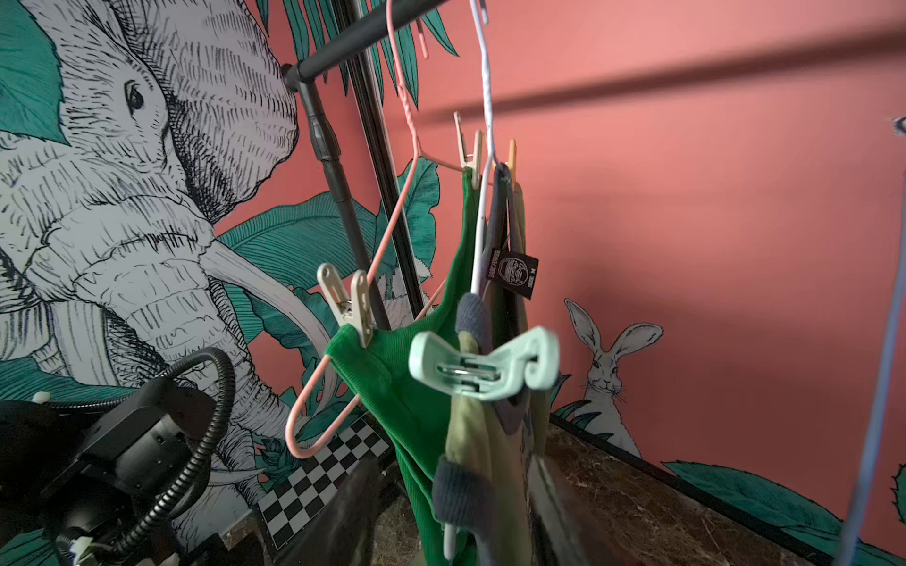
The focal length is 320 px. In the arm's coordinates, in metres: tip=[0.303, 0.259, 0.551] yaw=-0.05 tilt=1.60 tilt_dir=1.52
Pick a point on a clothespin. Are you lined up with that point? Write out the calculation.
Clothespin: pixel (356, 311)
Where the gripper would land if it went straight down: (461, 523)
Offset right in the picture ~ -0.055 m
Offset up in the picture ~ 0.100 m
Picture right, in the arm's axes = (cos(yaw), sin(yaw)) = (cos(-0.05), sin(-0.05)) = (0.999, -0.050)
Picture up, in the arm's axes = (-sin(yaw), cos(yaw)) = (0.050, 0.999)
Move = offset right * picture right + offset up * picture up = -0.055 * (0.999, -0.050) + 0.100 * (0.050, 0.999) = (-0.050, 0.103) m
New position = tip + move = (0.303, 0.259) + (-0.050, 0.103) = (0.253, 0.362) m
Length of the move = sqrt((-0.050)**2 + 0.103**2) = 0.114 m
Lined up (within 0.02 m)? 0.114 >= 0.02, so no
